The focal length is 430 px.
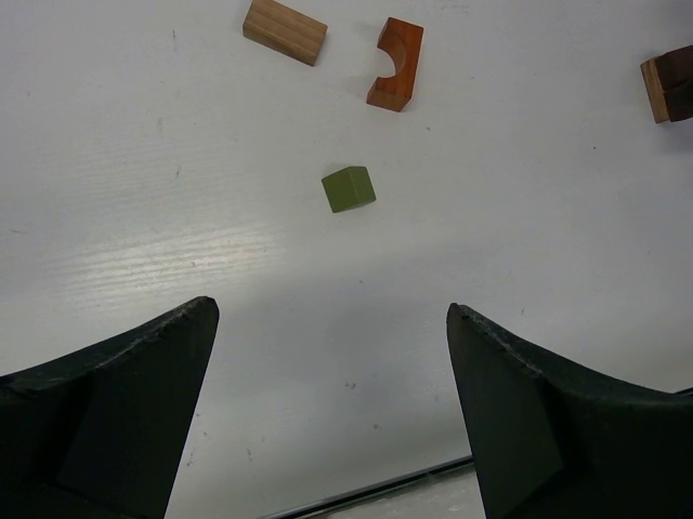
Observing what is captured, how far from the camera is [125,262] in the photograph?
309 millimetres

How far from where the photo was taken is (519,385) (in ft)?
0.29

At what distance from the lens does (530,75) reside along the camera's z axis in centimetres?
38.2

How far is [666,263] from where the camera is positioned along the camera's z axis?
1.330ft

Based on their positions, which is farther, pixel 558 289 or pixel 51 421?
pixel 558 289

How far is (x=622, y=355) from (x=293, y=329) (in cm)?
30.5

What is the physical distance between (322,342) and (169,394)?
22.6 cm

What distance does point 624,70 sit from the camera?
0.40 meters

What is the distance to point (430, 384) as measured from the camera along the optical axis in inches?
13.91

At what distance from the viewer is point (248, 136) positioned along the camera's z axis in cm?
33.0

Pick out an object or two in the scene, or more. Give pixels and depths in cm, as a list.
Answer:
- green block (348, 188): 32.9 cm
- tan block (283, 30): 32.4 cm
- orange arch (393, 78): 32.7 cm

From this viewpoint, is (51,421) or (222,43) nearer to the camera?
(51,421)

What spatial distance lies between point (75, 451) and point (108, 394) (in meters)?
0.01

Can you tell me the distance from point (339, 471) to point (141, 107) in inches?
12.56

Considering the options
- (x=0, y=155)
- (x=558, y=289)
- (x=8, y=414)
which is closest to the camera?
(x=8, y=414)

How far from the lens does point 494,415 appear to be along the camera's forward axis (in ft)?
0.33

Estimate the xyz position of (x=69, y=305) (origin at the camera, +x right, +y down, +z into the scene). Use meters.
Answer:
(-0.197, 0.030, 0.300)

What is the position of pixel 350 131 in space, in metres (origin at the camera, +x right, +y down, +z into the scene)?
(0.003, -0.108, 0.347)
